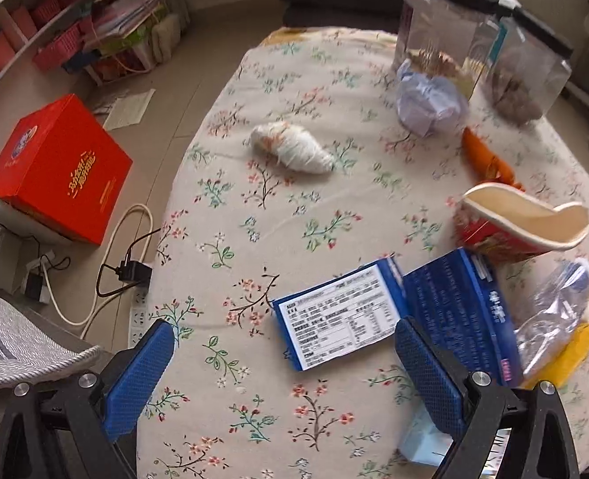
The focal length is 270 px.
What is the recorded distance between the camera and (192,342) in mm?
210

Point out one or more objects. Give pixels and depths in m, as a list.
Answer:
- flattened blue carton [337,314]: 0.192 m
- table [335,227]: 0.235 m

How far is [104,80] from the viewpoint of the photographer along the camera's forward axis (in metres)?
0.830

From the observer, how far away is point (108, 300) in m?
0.502

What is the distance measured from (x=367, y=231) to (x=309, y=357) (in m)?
0.115

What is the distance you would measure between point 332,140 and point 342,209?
0.265 ft

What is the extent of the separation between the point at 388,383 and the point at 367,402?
2.2cm

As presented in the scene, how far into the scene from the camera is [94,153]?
19.37 inches

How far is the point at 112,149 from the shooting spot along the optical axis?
547 mm

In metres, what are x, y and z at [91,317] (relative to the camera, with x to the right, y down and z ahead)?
(-0.468, 0.180, 0.491)

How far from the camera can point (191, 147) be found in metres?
0.291

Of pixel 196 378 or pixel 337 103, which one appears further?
pixel 337 103

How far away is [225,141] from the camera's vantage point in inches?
11.19

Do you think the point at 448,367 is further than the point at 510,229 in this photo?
No

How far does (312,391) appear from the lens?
7.46 inches

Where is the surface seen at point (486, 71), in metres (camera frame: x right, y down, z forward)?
(0.276, -0.240, 0.265)

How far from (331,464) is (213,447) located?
0.100 m

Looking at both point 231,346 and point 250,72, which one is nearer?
point 231,346
